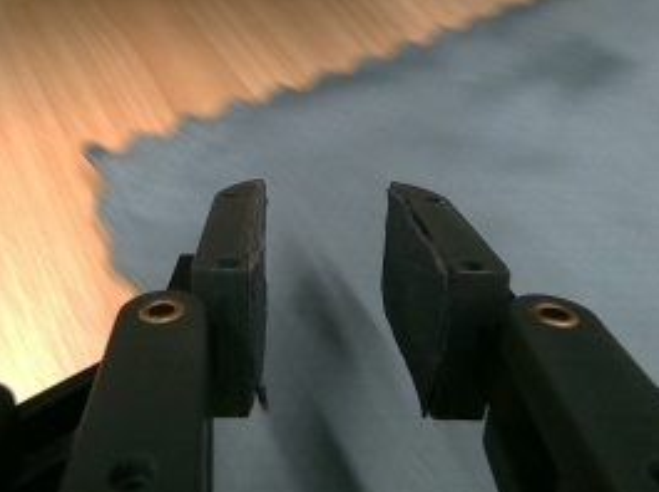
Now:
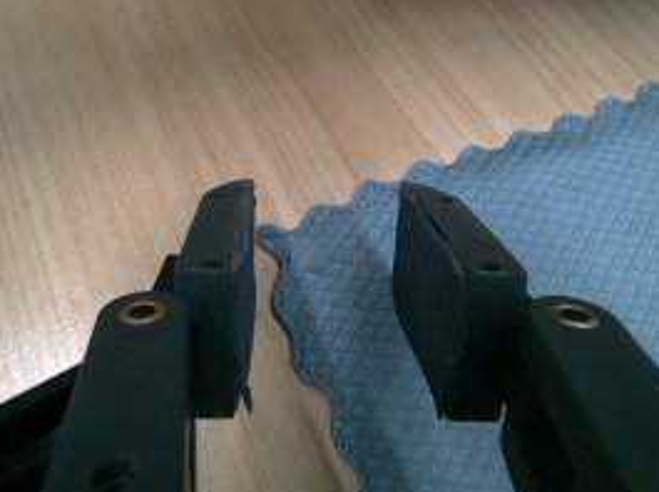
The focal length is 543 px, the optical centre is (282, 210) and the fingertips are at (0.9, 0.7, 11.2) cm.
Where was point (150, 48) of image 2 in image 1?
[6, 25]
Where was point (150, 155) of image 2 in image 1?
[0, 110]
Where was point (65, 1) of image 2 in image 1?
out of view
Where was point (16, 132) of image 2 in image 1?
out of view
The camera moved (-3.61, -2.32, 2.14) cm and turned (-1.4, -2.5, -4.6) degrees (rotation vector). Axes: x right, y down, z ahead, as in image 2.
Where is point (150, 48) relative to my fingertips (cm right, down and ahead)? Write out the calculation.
Match in image 1: (6, 25)
Lens distortion: small
Corrected for the turn = (6, 25) rotated by (1.4, 2.5, 4.6) degrees = (49, -6)
Parallax in x = 49 - 150 = -101 px
Pixels from centre = 49 - 282 = -233 px
Depth = (focal length * move right - pixels from centre * move ahead) / parallax = (543 * (-3.61) - (-233) * 2.14) / (-101) = (-1960.23 - (-498.62)) / (-101) = -1461.61 / (-101) = 14.5 cm
Right of the camera = (x - centre x) * depth / focal length = (150 - 282) * 14.5 / 543 = -3.5 cm
Down from the camera = (y - centre y) * depth / focal length = (48 - 210) * 14.5 / 543 = -4.3 cm
From the fingertips = (right, down, depth) - fingertips = (-3.5, -4.3, 14.5) - (0.9, 0.7, 11.2) = (-4.4, -5.0, 3.3) cm
Would closing now pinch that exact spot? no
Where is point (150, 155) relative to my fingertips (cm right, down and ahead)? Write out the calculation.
Match in image 1: (0, 110)
Lens distortion: small
Corrected for the turn = (0, 110) rotated by (1.4, 2.5, 4.6) degrees = (37, 77)
Parallax in x = 37 - 150 = -113 px
Pixels from centre = 37 - 282 = -245 px
Depth = (focal length * move right - pixels from centre * move ahead) / parallax = (543 * (-3.61) - (-245) * 2.14) / (-113) = (-1960.23 - (-524.3)) / (-113) = -1435.93 / (-113) = 12.7 cm
Right of the camera = (x - centre x) * depth / focal length = (150 - 282) * 12.7 / 543 = -3.1 cm
Down from the camera = (y - centre y) * depth / focal length = (155 - 210) * 12.7 / 543 = -1.3 cm
From the fingertips = (right, down, depth) - fingertips = (-3.1, -1.3, 12.7) - (0.9, 0.7, 11.2) = (-4.0, -2.0, 1.5) cm
Would closing now pinch that exact spot? no
